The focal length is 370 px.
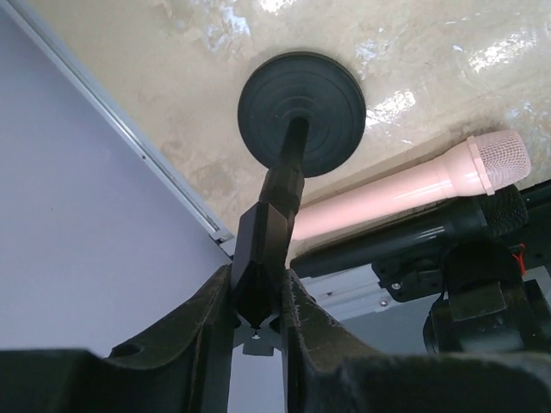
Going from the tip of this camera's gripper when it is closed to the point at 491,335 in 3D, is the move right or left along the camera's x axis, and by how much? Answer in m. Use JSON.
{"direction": "right", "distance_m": 0.156}

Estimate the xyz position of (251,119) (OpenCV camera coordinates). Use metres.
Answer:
(-0.021, -0.076, 0.322)

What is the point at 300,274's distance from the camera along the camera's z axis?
420 mm

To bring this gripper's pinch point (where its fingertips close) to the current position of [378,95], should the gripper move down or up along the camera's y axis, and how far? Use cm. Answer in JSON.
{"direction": "up", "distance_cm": 11.8}

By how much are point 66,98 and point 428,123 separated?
369mm

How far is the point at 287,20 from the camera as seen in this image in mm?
294

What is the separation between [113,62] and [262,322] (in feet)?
1.056

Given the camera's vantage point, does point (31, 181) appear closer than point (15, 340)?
No

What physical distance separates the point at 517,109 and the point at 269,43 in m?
0.207

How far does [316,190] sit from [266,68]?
133mm

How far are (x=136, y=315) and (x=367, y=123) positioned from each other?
11.50 inches

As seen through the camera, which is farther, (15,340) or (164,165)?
(164,165)

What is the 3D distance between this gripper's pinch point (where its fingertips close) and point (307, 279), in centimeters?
31.4

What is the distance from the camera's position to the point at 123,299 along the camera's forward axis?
0.369m

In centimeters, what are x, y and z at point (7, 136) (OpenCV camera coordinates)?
(-24.6, -6.4, 33.7)

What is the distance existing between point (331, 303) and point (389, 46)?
30.5 centimetres

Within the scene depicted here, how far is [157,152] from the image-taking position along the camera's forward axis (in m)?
0.411

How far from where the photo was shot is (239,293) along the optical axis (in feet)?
0.416

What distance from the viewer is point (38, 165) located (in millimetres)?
350

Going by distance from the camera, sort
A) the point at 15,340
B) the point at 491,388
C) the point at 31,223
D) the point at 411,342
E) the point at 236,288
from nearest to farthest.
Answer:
the point at 491,388 < the point at 236,288 < the point at 15,340 < the point at 31,223 < the point at 411,342

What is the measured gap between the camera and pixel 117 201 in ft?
1.329

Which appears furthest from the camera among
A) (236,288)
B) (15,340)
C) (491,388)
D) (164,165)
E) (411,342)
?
(411,342)

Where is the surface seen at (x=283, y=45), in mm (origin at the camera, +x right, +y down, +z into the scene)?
(7, -133, 305)

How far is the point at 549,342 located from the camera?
25.3 centimetres

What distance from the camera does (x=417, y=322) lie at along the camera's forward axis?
451 millimetres

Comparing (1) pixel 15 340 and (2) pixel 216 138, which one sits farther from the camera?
(2) pixel 216 138

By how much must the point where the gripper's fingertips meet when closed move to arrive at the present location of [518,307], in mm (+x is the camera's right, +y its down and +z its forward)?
(174, 44, 102)
